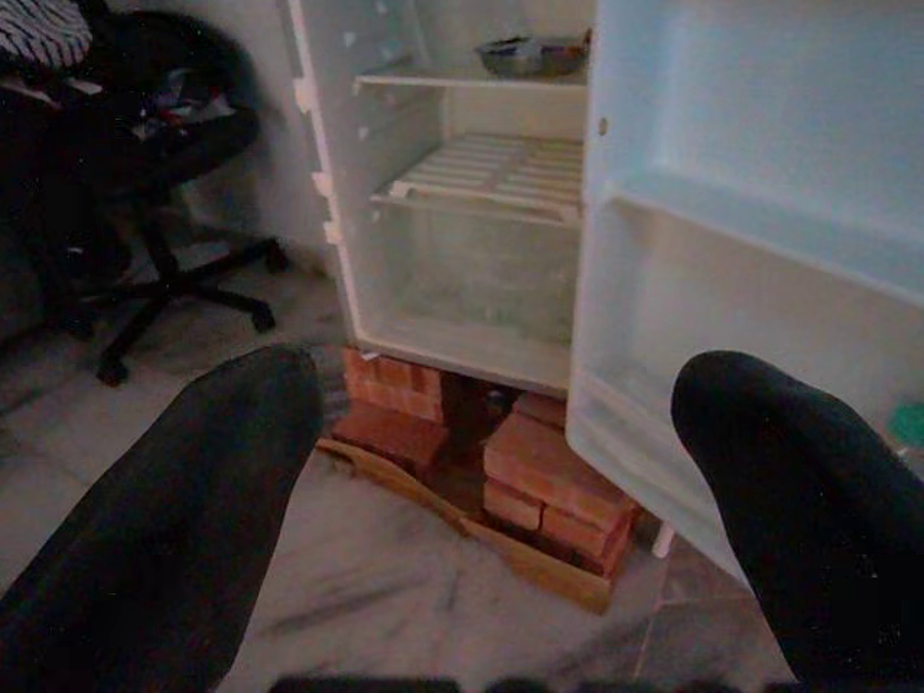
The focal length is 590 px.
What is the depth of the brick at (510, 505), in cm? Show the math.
Actual size: about 9.0 cm
Edge pixels: (484, 494), (540, 518)
Size in the image = sqrt((540 - 484)^2 + (518 - 494)^2) = 61 px
Depth = focal length * actual size / size in the image = 590 * 9.0 / 61 = 87.0 cm
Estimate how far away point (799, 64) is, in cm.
41.4
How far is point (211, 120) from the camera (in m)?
1.26
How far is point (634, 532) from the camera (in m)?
0.93
